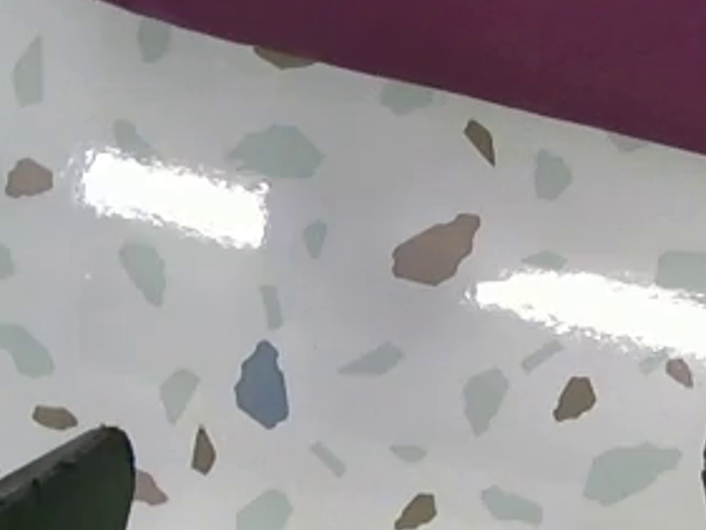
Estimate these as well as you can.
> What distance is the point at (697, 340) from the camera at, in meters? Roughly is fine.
0.22 meters
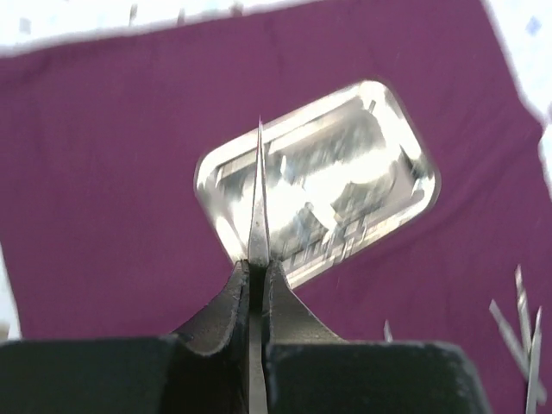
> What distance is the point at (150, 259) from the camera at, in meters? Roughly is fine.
0.34 meters
